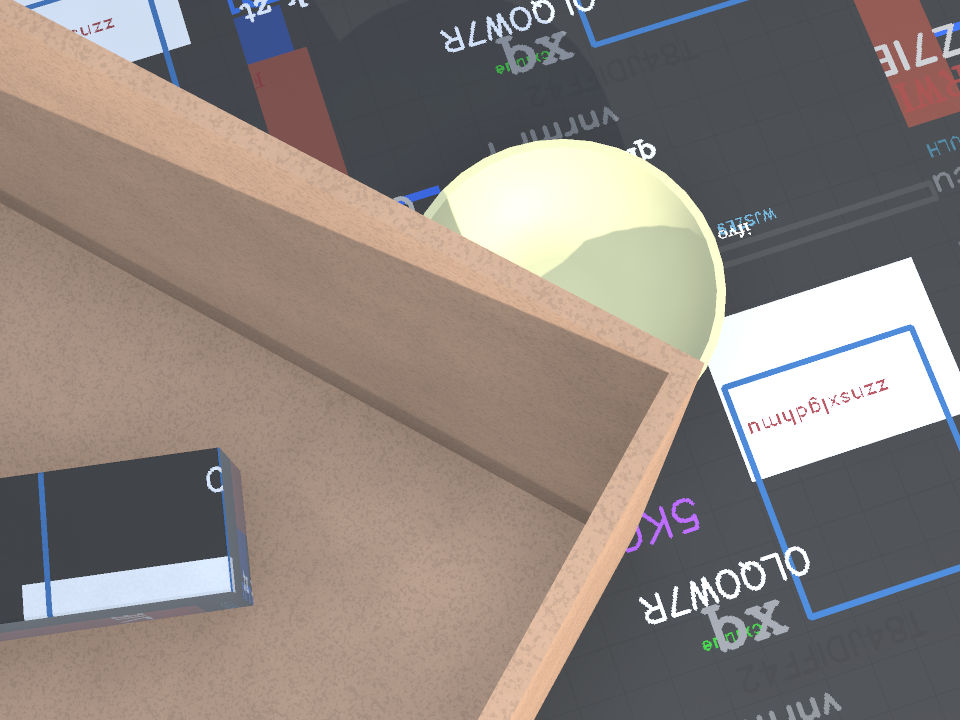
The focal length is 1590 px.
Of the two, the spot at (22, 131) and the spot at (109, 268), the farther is the spot at (109, 268).
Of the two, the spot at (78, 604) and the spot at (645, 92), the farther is the spot at (645, 92).
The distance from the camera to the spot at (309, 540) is 532 mm.
